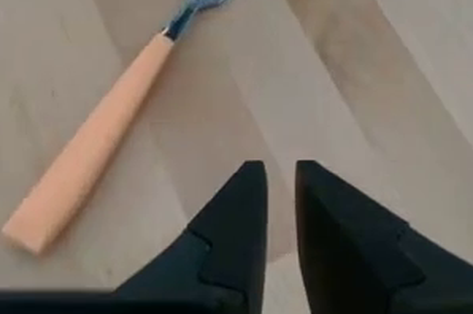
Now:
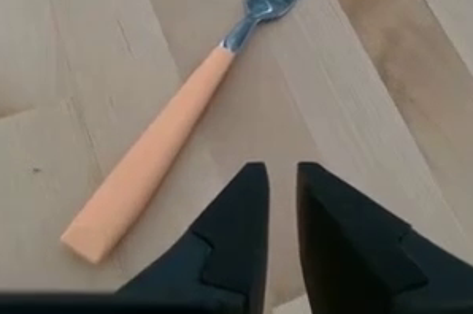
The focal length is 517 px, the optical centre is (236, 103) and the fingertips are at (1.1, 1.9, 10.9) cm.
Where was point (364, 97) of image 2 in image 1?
[306, 78]
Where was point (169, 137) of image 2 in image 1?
[111, 125]
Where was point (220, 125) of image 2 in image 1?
[163, 111]
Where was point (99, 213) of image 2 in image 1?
[41, 204]
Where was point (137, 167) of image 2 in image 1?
[79, 156]
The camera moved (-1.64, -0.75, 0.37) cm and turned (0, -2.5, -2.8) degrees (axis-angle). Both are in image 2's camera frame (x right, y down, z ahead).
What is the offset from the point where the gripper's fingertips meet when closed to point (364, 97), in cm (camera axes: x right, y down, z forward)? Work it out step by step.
Match in image 1: (306, 78)
Lens distortion: small
Corrected for the turn = (306, 78) rotated by (0, 2.5, 2.8) degrees = (330, 82)
Shift in x = 330 - 364 = -34 px
Pixels from centre = 330 - 236 = 94 px
Depth = (focal length · move right - pixels from centre · move ahead) / shift = (517 · (-1.64) - 94 · 0.37) / (-34) = (-847.88 - 34.78) / (-34) = -882.66 / (-34) = 26.0 cm
Right of the camera = (x - centre x) · depth / focal length = (364 - 236) · 26.0 / 517 = 6.4 cm
Down from the camera = (y - centre y) · depth / focal length = (97 - 103) · 26.0 / 517 = -0.3 cm
Offset = (right, down, depth) - fingertips = (6.4, -0.3, 26.0) - (1.1, 1.9, 10.9) = (5.3, -2.2, 15.1) cm
Between the fingers? no
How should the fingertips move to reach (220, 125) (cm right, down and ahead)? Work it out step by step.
Match in image 1: (163, 111)
Lens distortion: small
Corrected for the turn = (163, 111) rotated by (0, 2.5, 2.8) degrees = (186, 108)
Shift in x = 186 - 220 = -34 px
Pixels from centre = 186 - 236 = -50 px
Depth = (focal length · move right - pixels from centre · move ahead) / shift = (517 · (-1.64) - (-50) · 0.37) / (-34) = (-847.88 - (-18.5)) / (-34) = -829.38 / (-34) = 24.4 cm
Right of the camera = (x - centre x) · depth / focal length = (220 - 236) · 24.4 / 517 = -0.8 cm
Down from the camera = (y - centre y) · depth / focal length = (125 - 103) · 24.4 / 517 = 1.0 cm
Offset = (right, down, depth) - fingertips = (-0.8, 1.0, 24.4) - (1.1, 1.9, 10.9) = (-1.9, -0.9, 13.5) cm
Between the fingers? no
